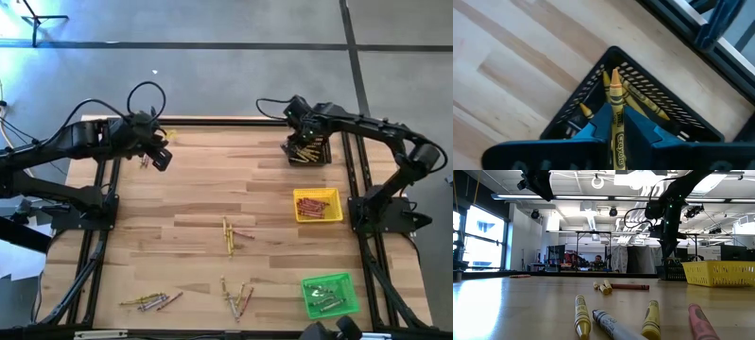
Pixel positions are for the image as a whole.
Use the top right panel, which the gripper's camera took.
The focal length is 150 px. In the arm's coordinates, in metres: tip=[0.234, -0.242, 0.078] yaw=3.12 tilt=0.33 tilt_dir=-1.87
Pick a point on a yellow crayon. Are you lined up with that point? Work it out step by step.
Yellow crayon: pixel (614, 96)
Spot straight below the gripper: (609, 97)
Offset right in the picture ≈ -0.006 m (measured in the arm's xy plane; from this camera angle, the point appears right of the landing spot)
Offset up in the picture ≈ 0.011 m
Picture right, in the arm's axes = (cos(yaw), sin(yaw)) = (cos(3.12), sin(3.12)) = (-1.000, 0.022)
Picture up, in the arm's axes = (-sin(yaw), cos(yaw)) = (-0.022, -1.000)
Move = offset right × picture right + offset up × picture up = -0.006 × (-1.000, 0.022) + 0.011 × (-0.022, -1.000) = (0.006, -0.011) m
Target = tip + move = (0.234, -0.242) + (0.006, -0.011) = (0.240, -0.253) m
Length of the move = √(0.006² + (-0.011)²) = 0.013 m
Lined up (within 0.02 m)? 0.013 < 0.02, so yes
